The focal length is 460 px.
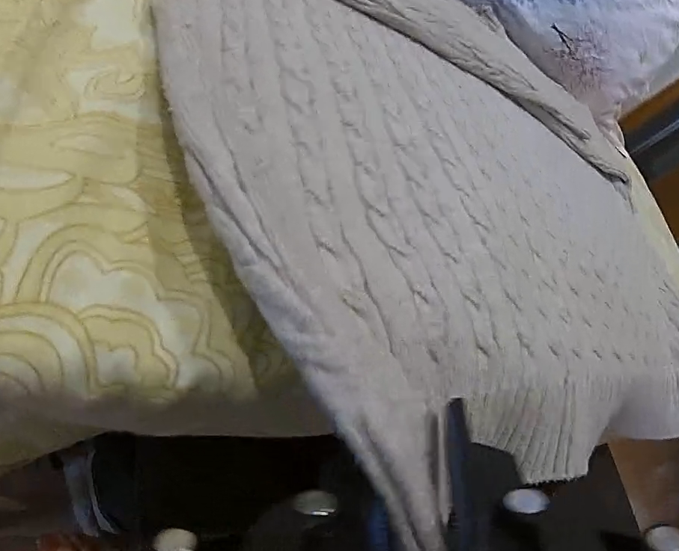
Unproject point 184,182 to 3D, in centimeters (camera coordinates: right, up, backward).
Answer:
(-4.3, 2.6, -12.0)

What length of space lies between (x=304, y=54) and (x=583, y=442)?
20.5 cm

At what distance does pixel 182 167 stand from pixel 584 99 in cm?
61.9

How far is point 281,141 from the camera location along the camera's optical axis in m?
0.140

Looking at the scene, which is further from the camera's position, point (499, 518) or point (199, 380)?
point (199, 380)

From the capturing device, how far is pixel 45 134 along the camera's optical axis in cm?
9.9

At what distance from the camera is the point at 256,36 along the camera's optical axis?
6.42 inches

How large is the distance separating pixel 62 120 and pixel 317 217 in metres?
0.080

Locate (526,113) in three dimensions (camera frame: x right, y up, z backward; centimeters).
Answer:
(15.1, 13.9, -34.5)

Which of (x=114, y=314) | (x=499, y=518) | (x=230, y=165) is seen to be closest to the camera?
(x=499, y=518)

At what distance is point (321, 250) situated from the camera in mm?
125

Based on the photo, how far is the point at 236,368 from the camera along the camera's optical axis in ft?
0.352

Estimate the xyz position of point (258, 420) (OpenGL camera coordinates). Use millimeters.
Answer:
(-23, -39, -119)

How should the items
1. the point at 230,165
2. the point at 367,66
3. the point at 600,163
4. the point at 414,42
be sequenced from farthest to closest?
the point at 600,163 → the point at 414,42 → the point at 367,66 → the point at 230,165

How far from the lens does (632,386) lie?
212 millimetres

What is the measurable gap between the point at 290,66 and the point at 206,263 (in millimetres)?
95

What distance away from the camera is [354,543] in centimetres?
6.8

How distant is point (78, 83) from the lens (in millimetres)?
112

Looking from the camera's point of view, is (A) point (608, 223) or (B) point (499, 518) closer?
(B) point (499, 518)

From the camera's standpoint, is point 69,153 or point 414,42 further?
point 414,42

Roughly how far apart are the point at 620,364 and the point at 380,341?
166 mm

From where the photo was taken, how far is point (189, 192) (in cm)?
12.0
